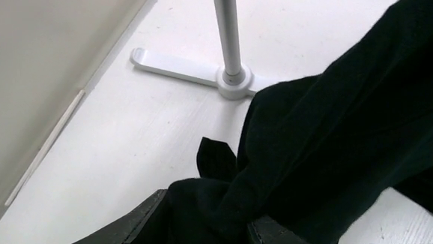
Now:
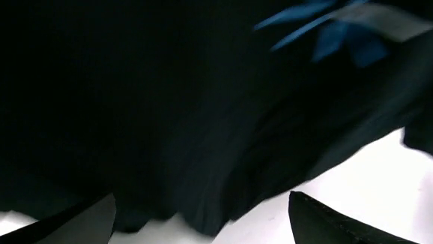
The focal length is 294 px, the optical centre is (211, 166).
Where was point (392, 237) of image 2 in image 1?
on the gripper
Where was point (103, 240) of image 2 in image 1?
on the gripper
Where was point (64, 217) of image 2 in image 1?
on the gripper
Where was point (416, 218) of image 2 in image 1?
out of view
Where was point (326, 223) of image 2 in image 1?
on the gripper
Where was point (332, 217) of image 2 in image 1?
on the gripper
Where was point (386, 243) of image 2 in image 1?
on the gripper
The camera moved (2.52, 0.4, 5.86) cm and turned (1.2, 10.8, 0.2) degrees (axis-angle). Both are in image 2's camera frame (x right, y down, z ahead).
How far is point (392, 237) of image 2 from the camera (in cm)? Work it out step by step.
Match in image 1: it moves with the camera, so can't triangulate
Depth: about 8.7 cm
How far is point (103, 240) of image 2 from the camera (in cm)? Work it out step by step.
Match in image 1: it moves with the camera, so can't triangulate
Depth: about 13.5 cm
